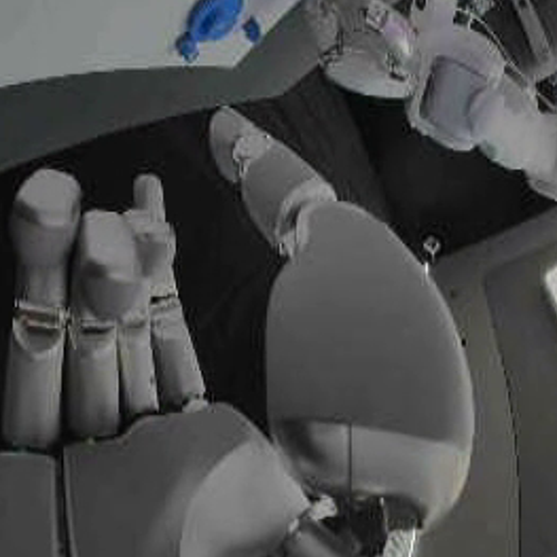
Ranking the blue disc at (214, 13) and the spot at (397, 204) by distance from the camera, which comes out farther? The spot at (397, 204)
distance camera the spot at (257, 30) Around 287 millimetres
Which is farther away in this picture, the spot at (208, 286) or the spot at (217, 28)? The spot at (208, 286)
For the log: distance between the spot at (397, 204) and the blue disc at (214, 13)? Around 2986 millimetres
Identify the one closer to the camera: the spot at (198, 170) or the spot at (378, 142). The spot at (198, 170)
